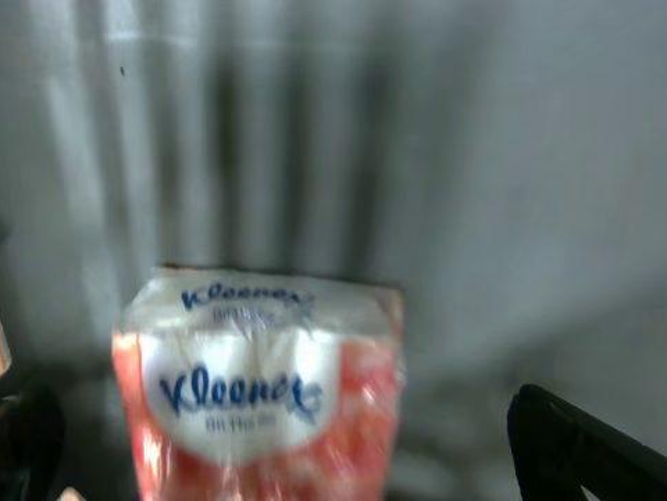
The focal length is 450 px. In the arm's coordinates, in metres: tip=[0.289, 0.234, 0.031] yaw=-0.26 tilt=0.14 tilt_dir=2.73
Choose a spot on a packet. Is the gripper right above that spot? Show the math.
Packet: at (260, 361)
Spot straight below the gripper: (282, 411)
Offset right in the picture ≈ -0.003 m
Offset up in the picture ≈ 0.020 m
Picture right, in the arm's axes = (cos(yaw), sin(yaw)) = (cos(-0.26), sin(-0.26)) = (0.966, -0.257)
Picture up, in the arm's axes = (-sin(yaw), cos(yaw)) = (0.257, 0.966)
Move = offset right × picture right + offset up × picture up = -0.003 × (0.966, -0.257) + 0.020 × (0.257, 0.966) = (0.002, 0.020) m
New position = tip + move = (0.289, 0.234) + (0.002, 0.020) = (0.291, 0.254) m
Length of the move = √(0.002² + 0.020²) = 0.02010 m
Lined up (within 0.02 m)? 0.02010 ≥ 0.02, so no
